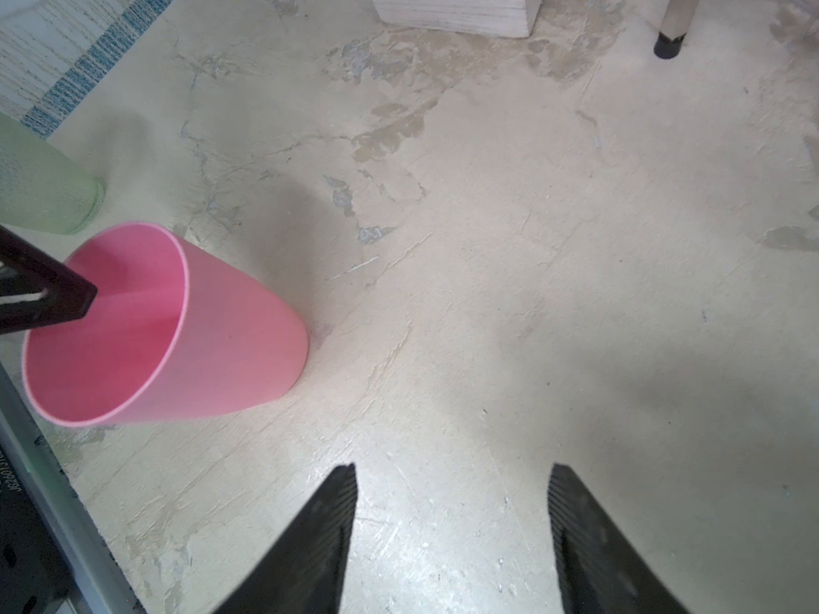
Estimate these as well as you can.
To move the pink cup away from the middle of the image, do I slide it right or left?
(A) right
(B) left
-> (B)
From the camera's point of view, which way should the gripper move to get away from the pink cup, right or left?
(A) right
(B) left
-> (A)
